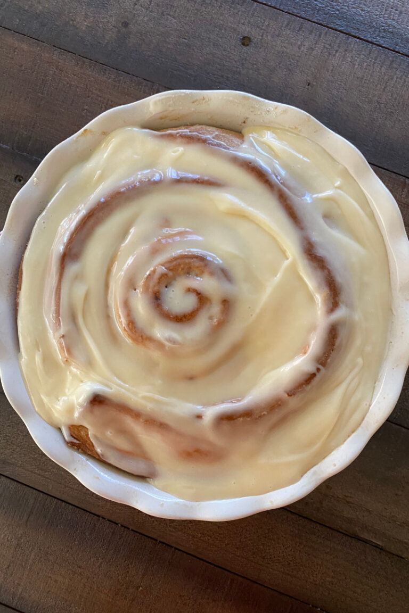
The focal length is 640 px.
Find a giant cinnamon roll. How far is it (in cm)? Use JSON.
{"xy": [205, 306], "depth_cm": 38.5}
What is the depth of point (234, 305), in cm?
38.5
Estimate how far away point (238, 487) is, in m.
0.403
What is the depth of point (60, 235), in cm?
40.0
